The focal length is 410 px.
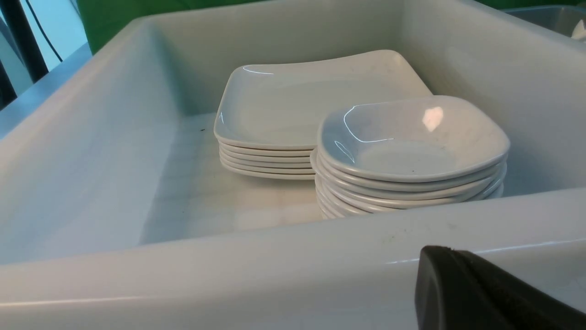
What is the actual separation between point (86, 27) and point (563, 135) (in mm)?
579

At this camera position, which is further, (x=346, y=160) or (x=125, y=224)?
(x=125, y=224)

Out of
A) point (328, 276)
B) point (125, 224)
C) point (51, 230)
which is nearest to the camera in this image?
point (328, 276)

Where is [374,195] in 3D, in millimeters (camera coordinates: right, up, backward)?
(49, -15, -255)

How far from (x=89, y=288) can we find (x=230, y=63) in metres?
0.493

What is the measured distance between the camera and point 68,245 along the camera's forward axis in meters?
0.292

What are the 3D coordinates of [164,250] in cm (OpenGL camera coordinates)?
(-4.6, -2.9, -14.7)

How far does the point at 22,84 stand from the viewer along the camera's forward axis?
932 mm

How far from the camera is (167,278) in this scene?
13.6cm

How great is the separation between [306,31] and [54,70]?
599mm

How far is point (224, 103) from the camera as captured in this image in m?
0.471

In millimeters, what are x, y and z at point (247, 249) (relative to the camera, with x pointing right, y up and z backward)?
(-16, -28, -145)

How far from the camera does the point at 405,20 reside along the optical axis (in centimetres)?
57.1

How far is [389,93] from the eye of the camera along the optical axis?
1.609 ft

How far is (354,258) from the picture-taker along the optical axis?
0.137 m

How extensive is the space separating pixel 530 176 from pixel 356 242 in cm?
25.4

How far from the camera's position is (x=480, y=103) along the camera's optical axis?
40.4cm

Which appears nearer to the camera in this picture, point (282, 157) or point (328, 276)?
point (328, 276)

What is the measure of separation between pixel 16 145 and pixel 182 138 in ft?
0.932

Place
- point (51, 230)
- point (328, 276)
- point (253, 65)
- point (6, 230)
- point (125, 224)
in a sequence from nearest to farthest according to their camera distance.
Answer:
1. point (328, 276)
2. point (6, 230)
3. point (51, 230)
4. point (125, 224)
5. point (253, 65)

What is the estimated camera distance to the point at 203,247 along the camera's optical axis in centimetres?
14.6

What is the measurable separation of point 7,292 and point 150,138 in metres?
0.355

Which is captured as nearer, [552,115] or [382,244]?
[382,244]
